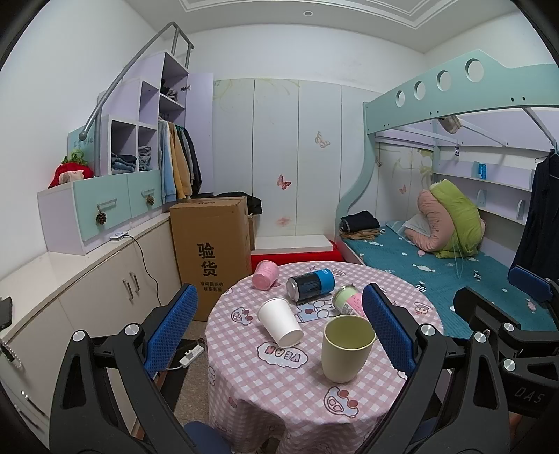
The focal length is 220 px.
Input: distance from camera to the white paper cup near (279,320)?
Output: around 37.7 centimetres
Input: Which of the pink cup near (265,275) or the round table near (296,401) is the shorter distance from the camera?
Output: the round table
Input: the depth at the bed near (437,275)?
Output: around 105.4 centimetres
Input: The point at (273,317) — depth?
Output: around 38.5 centimetres
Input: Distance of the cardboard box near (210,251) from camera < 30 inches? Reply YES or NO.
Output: NO
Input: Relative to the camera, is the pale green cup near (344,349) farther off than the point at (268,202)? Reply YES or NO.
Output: NO
